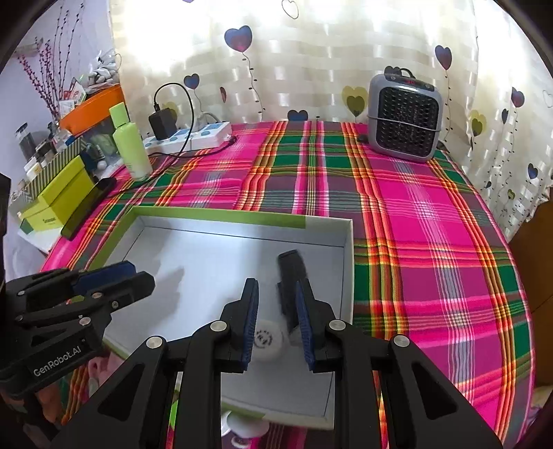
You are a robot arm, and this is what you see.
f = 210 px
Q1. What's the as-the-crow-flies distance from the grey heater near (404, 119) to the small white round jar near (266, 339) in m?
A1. 0.314 m

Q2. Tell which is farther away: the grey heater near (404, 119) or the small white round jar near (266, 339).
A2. The grey heater

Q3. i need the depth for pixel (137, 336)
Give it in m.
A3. 0.142 m

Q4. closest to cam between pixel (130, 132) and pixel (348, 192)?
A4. Pixel (348, 192)

